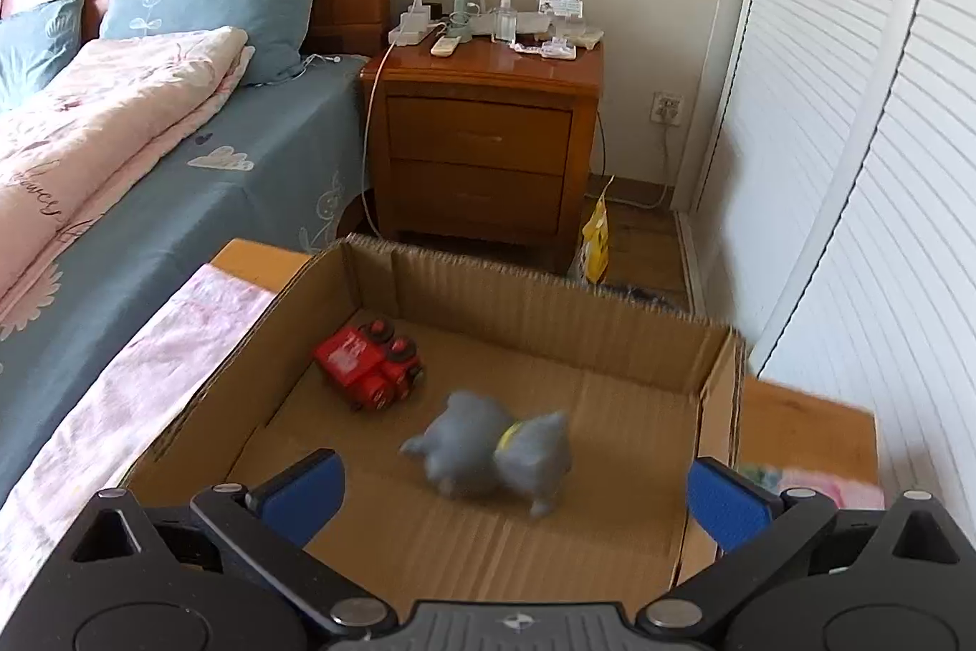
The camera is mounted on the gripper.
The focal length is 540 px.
Input: The box at pixel (x=645, y=381) would fall on which page of a book spread, left or right, if the image is printed mirrored?
Output: left
Input: Would panning the wrist camera slightly left bring the box at pixel (x=645, y=381) nearer the image centre?
Output: no
